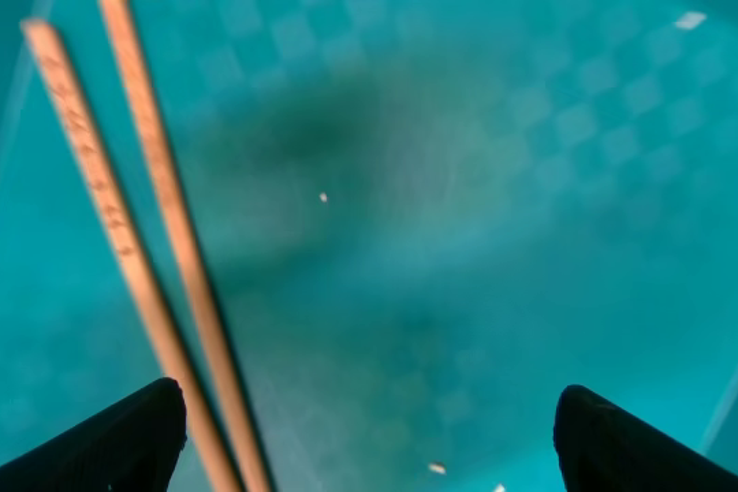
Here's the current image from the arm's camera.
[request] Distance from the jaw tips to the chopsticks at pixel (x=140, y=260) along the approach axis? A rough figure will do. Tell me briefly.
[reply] 6 cm forward.
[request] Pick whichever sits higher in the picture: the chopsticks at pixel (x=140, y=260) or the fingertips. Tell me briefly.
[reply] The chopsticks at pixel (x=140, y=260) is higher in the picture.
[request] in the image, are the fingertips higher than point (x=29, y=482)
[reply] Yes.
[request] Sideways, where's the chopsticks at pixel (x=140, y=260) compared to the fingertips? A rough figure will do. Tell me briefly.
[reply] 7 cm left, approximately.
